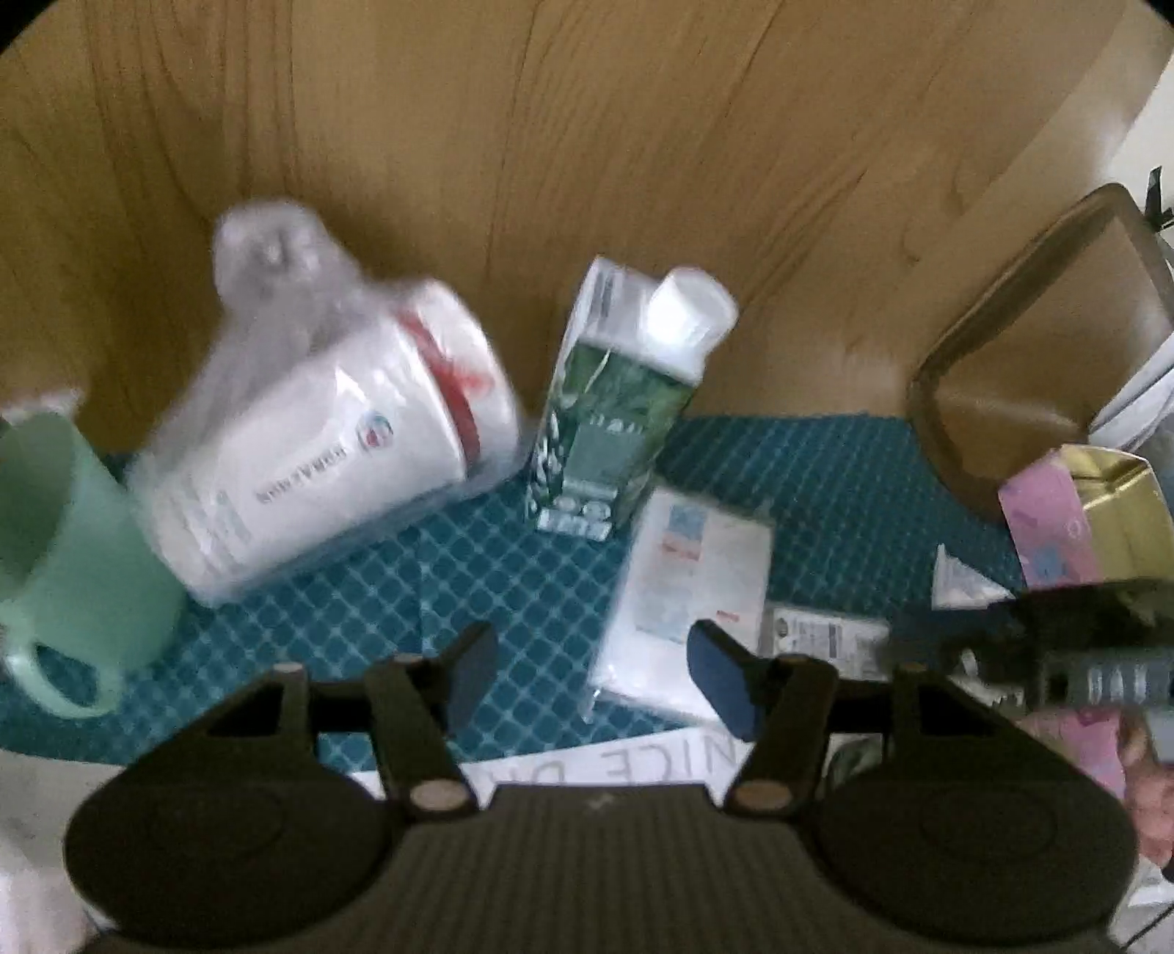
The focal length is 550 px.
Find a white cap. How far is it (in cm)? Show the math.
Pixel: (690, 310)
Edge pixels: (650, 297), (720, 341)
Size in the image = sqrt((720 - 650)^2 + (341 - 297)^2) = 83 px
Physical size ≈ 2.6 cm
Depth = focal length * physical size / size in the image = 550 * 2.6 / 83 = 17.2 cm
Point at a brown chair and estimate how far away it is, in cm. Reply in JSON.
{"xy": [1042, 352], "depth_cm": 34.1}
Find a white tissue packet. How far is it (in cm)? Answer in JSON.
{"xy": [690, 580], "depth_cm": 22.9}
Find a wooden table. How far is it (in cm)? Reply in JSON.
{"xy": [587, 147], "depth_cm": 18.4}
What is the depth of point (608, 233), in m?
0.226
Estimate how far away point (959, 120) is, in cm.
17.5
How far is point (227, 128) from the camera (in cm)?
12.6
